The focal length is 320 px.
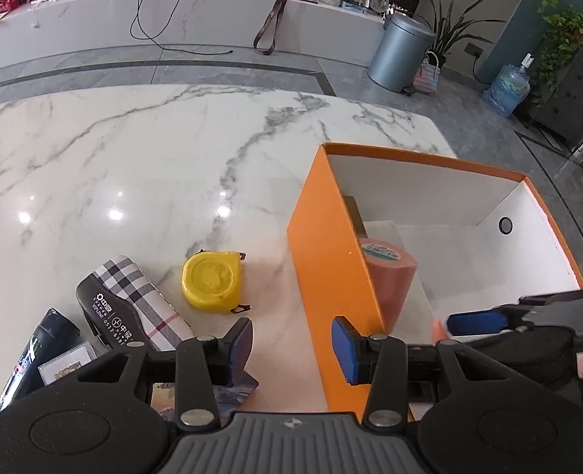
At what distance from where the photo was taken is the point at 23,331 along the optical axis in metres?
0.201

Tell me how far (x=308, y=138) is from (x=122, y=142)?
247mm

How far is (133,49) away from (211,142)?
53.99 inches

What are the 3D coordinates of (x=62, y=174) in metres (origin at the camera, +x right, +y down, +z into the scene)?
(-0.268, -0.076, 0.300)

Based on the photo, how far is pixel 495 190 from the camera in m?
0.342

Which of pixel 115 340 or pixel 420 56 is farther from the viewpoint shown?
pixel 420 56

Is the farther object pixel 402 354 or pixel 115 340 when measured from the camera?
pixel 115 340

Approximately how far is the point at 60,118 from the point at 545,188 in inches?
88.06

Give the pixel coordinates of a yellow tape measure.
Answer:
[211,282]

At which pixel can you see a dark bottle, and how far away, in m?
(40, 352), 0.173 m

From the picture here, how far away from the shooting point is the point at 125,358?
8.4cm

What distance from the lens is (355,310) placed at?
193mm

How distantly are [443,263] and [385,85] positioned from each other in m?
1.470

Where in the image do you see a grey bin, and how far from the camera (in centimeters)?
[399, 52], 135.2 centimeters

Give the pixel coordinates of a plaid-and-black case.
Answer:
(133, 300)

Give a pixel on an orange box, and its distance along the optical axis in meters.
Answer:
[325, 257], 0.234 meters

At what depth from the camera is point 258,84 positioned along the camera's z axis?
1.244 m

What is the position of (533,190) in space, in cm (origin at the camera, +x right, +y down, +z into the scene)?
(30.3, -6.2, 31.5)

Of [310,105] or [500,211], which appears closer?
[500,211]

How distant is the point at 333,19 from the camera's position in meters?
1.359

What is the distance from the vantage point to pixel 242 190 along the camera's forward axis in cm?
34.8

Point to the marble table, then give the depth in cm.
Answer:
(119, 168), 32.4 cm

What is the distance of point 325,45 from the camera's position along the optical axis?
58.71 inches
